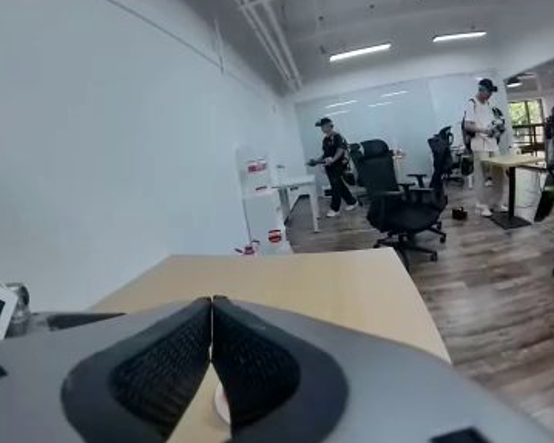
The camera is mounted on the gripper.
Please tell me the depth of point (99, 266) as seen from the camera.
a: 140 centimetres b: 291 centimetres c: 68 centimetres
c

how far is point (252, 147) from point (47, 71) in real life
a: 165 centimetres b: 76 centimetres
a

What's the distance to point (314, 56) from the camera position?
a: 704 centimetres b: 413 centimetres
b

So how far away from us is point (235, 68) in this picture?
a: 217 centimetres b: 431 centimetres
a

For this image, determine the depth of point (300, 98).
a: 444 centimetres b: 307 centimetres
a

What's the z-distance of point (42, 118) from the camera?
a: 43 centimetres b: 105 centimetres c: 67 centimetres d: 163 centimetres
a

